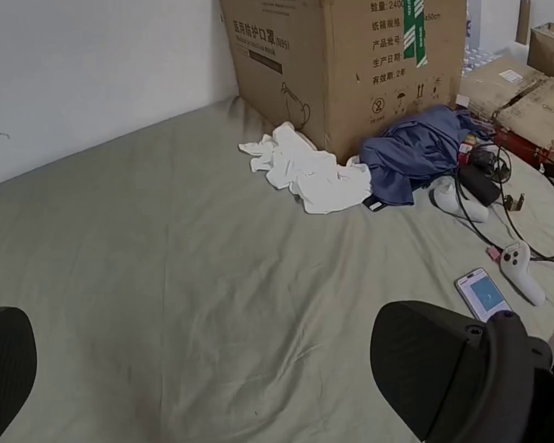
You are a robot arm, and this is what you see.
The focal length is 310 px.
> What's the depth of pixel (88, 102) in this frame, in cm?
around 89.2 centimetres
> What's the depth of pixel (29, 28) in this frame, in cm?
around 62.8 centimetres
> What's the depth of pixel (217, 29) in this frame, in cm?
around 95.3 centimetres
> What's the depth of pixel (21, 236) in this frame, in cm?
around 66.1 centimetres
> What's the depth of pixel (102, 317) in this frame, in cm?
around 51.3 centimetres
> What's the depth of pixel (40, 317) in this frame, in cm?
around 49.9 centimetres
